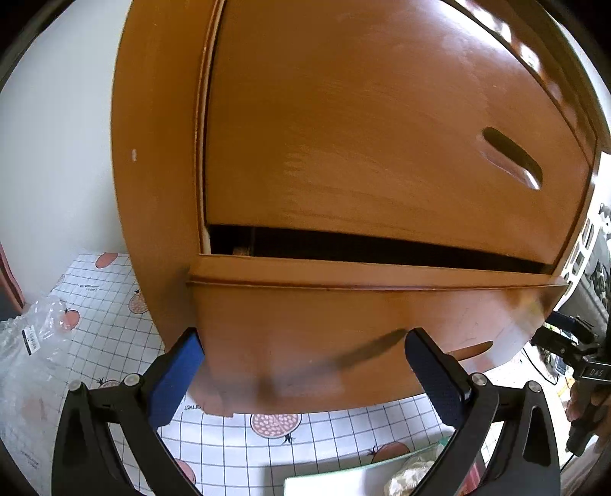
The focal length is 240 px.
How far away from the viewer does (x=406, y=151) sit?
0.132 meters

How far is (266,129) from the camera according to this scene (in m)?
0.118

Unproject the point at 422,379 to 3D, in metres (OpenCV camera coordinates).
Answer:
(0.055, 0.055, 0.090)

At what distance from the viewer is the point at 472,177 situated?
0.475ft

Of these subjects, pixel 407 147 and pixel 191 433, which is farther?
pixel 191 433

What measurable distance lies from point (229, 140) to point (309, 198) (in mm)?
62

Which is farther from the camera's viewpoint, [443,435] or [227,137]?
[443,435]

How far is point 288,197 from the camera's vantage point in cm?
14.4

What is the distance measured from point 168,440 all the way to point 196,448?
44mm

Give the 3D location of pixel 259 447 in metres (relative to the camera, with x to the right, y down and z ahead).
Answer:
(-0.062, 0.257, 0.245)

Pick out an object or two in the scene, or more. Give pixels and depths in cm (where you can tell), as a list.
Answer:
- clear plastic bag (31,335)
- grid-patterned tablecloth (229,450): 23.3 cm

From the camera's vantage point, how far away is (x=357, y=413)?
0.308 metres

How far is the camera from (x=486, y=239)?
18.2cm

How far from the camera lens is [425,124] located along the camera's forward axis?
121 millimetres

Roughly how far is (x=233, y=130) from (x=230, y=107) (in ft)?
0.047

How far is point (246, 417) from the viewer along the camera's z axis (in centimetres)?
28.0

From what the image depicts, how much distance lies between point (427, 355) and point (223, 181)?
146mm
